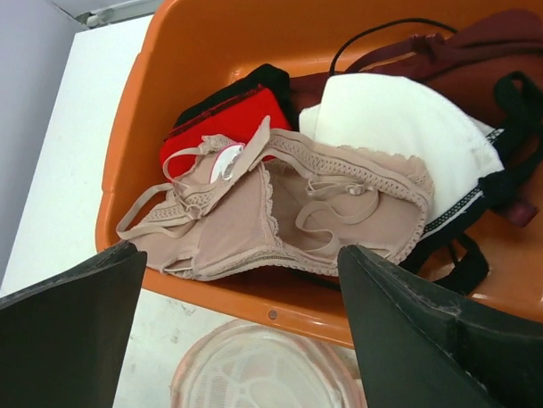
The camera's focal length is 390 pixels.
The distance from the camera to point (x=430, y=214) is 0.24 meters.
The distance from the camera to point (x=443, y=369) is 0.07 meters.
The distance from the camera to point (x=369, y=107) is 0.27 meters.
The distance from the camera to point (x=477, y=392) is 0.06 meters.
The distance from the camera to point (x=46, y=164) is 0.58 meters.
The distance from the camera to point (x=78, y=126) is 0.57 meters.
